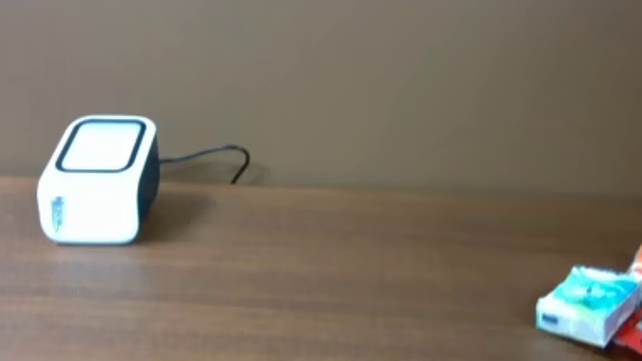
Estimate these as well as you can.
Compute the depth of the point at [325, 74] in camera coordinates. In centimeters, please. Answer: 60.1 cm
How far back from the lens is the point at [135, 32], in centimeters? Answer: 59.9 cm
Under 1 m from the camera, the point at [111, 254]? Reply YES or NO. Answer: YES
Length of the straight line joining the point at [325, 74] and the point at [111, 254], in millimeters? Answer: 285 mm
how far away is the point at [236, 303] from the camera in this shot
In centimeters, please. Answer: 43.1 cm
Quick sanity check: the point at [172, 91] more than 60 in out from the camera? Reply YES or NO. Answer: NO
